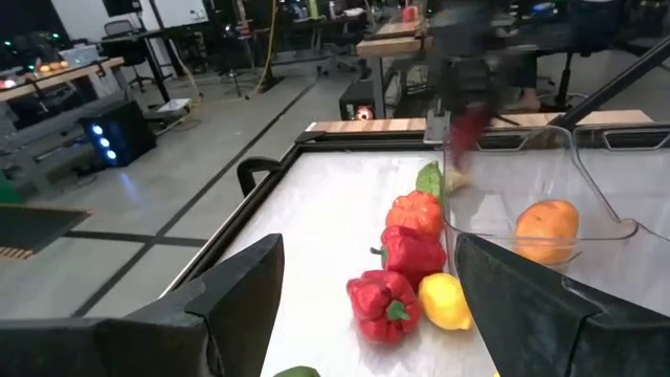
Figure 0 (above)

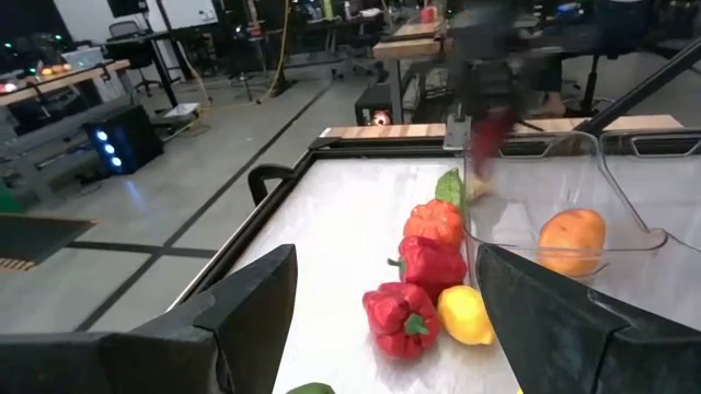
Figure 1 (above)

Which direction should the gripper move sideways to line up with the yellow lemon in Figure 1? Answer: right
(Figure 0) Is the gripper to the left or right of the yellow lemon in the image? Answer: left
